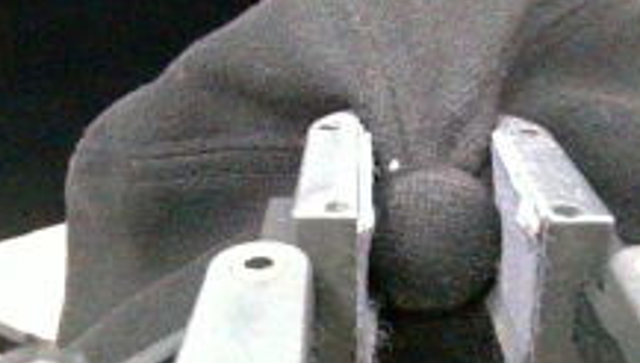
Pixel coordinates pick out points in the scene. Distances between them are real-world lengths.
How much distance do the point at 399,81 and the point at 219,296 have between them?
6.0cm

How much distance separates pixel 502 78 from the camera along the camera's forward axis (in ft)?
0.384

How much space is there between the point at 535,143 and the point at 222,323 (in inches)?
2.14

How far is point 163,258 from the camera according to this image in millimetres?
135

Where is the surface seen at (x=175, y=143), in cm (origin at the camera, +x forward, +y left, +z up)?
(13.3, 2.9, 0.8)

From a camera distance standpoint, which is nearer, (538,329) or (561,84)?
(538,329)

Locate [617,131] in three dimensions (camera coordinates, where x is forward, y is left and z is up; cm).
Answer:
(11.5, -5.5, 0.9)

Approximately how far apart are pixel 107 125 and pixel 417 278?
8.4cm

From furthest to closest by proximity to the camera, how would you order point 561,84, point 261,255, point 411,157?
point 561,84
point 411,157
point 261,255

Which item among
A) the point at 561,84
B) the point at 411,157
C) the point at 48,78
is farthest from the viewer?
the point at 48,78

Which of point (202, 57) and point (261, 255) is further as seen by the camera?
point (202, 57)

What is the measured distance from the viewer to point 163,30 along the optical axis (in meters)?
1.177

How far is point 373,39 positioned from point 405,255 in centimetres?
5.0

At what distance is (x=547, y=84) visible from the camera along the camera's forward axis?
0.125 m

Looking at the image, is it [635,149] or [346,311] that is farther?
[635,149]

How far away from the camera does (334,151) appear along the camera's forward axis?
0.298 feet

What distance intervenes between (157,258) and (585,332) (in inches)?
3.47

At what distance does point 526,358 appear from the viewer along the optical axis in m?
0.081

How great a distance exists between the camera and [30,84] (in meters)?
1.126

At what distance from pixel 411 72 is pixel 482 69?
0.013 meters

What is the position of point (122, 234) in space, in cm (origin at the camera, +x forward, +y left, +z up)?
(13.8, 4.1, -1.1)

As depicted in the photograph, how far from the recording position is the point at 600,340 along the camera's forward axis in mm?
70

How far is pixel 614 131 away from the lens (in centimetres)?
11.5
